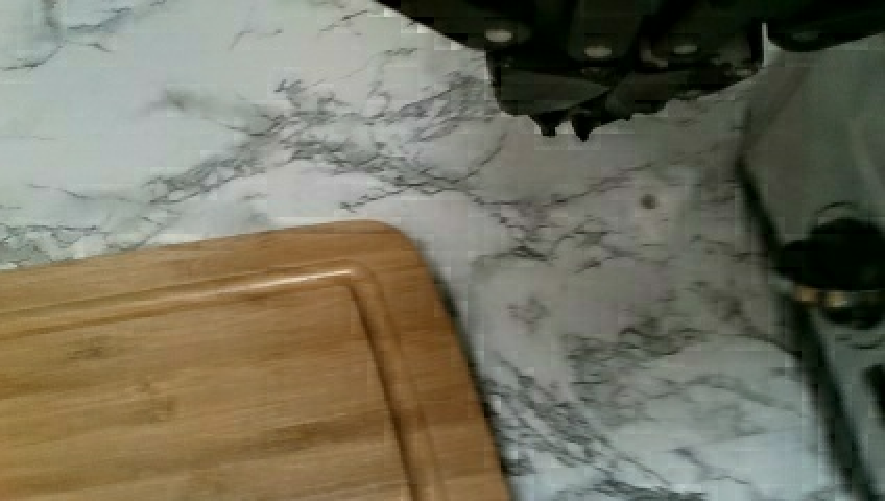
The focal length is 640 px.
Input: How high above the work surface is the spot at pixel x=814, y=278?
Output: Its height is 2.1 inches.
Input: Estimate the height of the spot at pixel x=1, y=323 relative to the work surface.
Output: It's 0.8 inches up.
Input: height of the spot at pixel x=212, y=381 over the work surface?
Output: It's 0.8 inches up.
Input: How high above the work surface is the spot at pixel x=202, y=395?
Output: Its height is 0.8 inches.
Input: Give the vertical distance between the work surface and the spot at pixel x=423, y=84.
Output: Its height is 0.0 inches.
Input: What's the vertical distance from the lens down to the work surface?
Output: The camera is at 8.1 inches.
